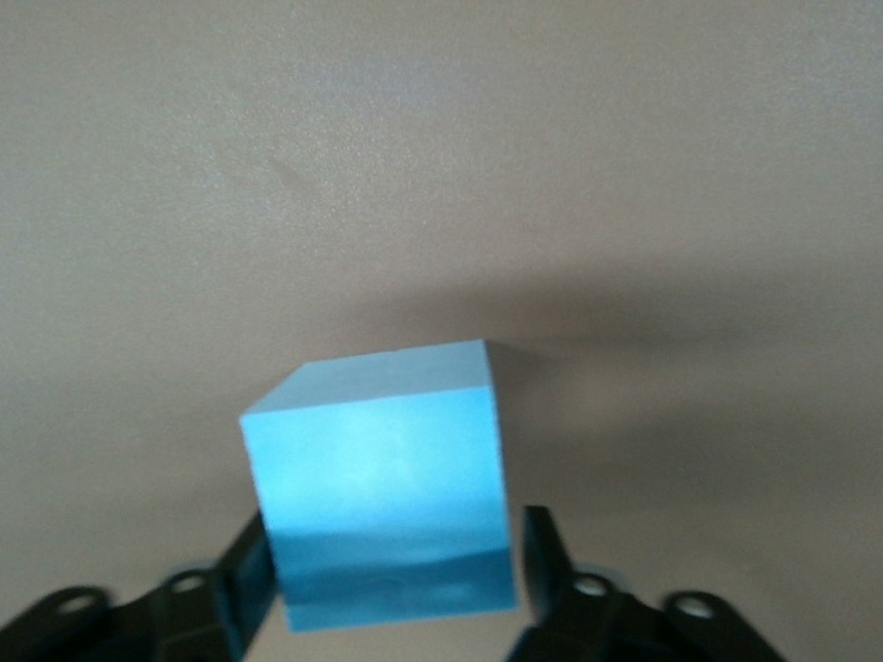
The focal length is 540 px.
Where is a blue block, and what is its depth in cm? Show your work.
Pixel: (375, 447)
Opposite edges: (262, 504), (502, 473)
Apparent size = √((502 − 262)² + (504 − 473)²) = 242 px
Physical size ≈ 5.6 cm
Distance from the camera = focal length × physical size ÷ apparent size = 540 × 5.6 ÷ 242 = 12.5 cm
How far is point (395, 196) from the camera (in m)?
0.174
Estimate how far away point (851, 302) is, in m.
0.174
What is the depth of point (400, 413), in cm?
11.8
